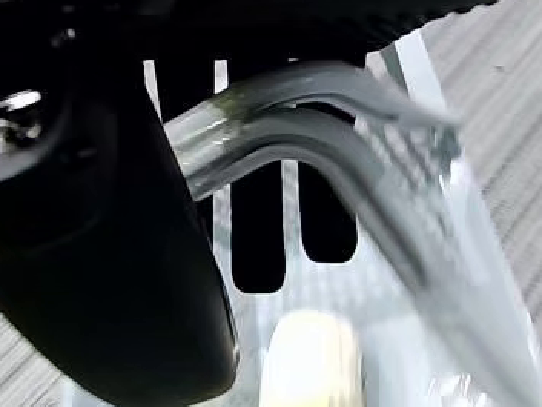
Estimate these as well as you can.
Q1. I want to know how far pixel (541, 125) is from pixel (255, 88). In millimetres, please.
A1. approx. 976 mm

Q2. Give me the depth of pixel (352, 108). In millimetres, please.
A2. approx. 89 mm

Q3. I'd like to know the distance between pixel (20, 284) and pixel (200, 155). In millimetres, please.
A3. approx. 40 mm

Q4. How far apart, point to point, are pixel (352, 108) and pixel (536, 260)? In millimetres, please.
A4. approx. 758 mm

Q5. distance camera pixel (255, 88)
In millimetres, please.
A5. approx. 86 mm

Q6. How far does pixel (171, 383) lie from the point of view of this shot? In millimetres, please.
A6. approx. 73 mm

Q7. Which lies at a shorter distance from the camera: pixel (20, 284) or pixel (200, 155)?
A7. pixel (20, 284)

